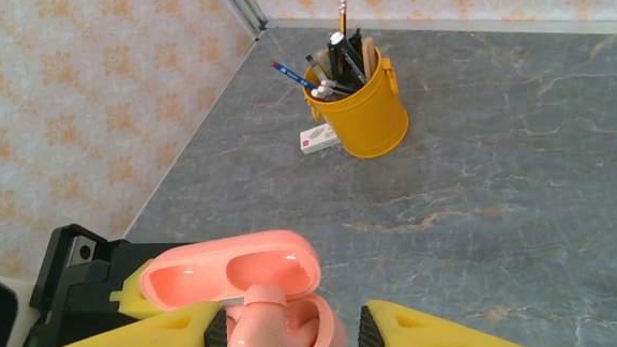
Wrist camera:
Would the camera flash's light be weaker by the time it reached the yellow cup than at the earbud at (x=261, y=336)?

yes

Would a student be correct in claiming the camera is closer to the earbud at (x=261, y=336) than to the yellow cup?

yes

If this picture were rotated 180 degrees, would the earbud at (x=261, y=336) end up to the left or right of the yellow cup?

right

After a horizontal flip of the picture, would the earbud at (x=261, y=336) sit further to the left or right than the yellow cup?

right

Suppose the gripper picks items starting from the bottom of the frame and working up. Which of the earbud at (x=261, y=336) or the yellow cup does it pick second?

the yellow cup

